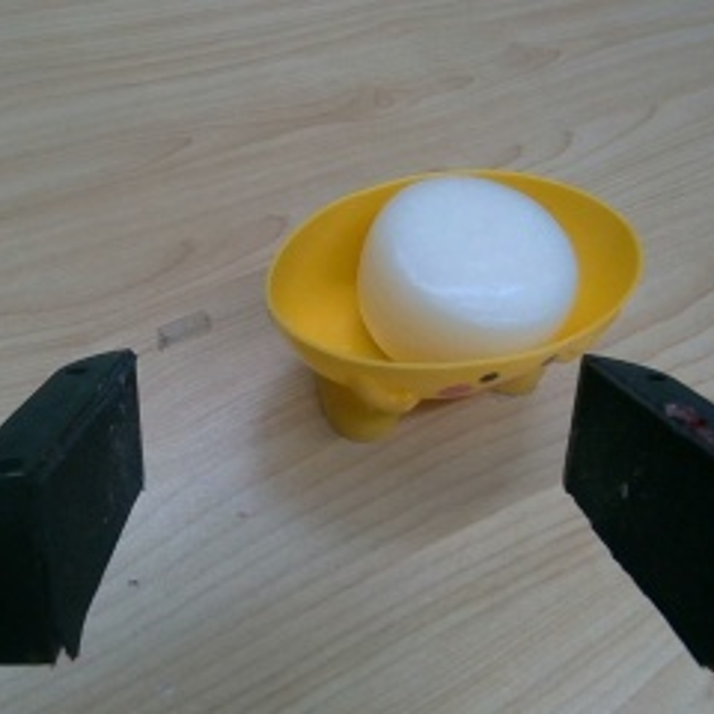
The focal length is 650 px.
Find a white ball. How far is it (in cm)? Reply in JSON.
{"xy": [468, 260], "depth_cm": 18.8}
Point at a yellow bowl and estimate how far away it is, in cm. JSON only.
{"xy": [373, 388], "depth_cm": 18.6}
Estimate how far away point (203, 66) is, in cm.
33.4
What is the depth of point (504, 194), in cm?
20.6
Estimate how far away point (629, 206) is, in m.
0.306
